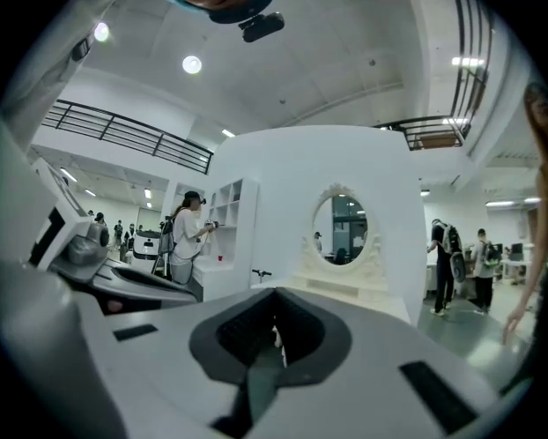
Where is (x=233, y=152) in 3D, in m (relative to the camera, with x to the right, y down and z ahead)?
(-0.842, -1.392, 2.558)

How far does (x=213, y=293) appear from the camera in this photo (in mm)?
1216

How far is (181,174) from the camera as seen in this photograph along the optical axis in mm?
2813

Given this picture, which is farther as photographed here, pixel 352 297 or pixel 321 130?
pixel 321 130

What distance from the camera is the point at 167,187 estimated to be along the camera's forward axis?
256.1 cm

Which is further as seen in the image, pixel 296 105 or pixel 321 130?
pixel 296 105

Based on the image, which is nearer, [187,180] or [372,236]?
[372,236]

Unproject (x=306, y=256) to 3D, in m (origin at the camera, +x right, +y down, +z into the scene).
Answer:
(0.274, 0.321, 1.091)

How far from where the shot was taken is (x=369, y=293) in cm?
62.3

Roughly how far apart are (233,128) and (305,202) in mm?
4506

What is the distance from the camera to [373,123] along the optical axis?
11.584 feet

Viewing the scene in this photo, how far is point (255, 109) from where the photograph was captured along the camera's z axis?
422.6 cm

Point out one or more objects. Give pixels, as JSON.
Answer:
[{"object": "mirror", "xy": [340, 228]}]

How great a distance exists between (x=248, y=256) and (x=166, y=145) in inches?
139.02

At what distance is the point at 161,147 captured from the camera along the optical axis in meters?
2.525

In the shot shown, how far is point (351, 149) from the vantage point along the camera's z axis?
3.345 feet

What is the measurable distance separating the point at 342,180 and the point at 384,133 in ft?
2.002

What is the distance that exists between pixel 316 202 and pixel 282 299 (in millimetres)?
1105
